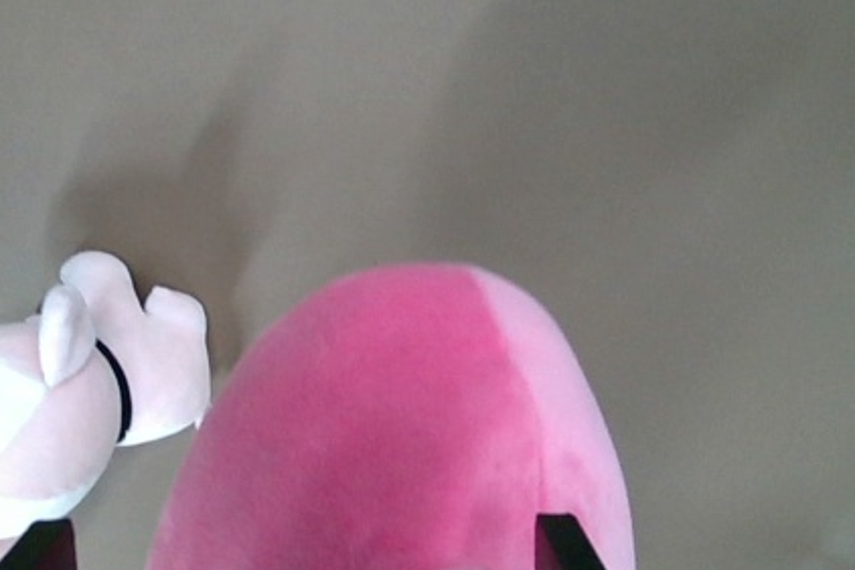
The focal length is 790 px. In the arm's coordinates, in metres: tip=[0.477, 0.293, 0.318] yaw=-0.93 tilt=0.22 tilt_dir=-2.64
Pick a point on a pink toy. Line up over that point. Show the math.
Pink toy: pixel (341, 568)
Going straight down, the gripper lands at: (322, 383)
Offset right in the picture ≈ 0.006 m
Offset up in the picture ≈ -0.030 m
Picture right, in the arm's axes = (cos(yaw), sin(yaw)) = (cos(-0.93), sin(-0.93)) = (0.598, -0.802)
Picture up, in the arm's axes = (-sin(yaw), cos(yaw)) = (0.802, 0.598)
Move = offset right × picture right + offset up × picture up = 0.006 × (0.598, -0.802) + (-0.030) × (0.802, 0.598) = (-0.020, -0.023) m
Target = tip + move = (0.477, 0.293) + (-0.020, -0.023) = (0.457, 0.270) m
Length of the move = √((-0.020)² + (-0.023)²) = 0.030 m
Lined up already (within 0.02 m)? 0.030 ≥ 0.02, so no
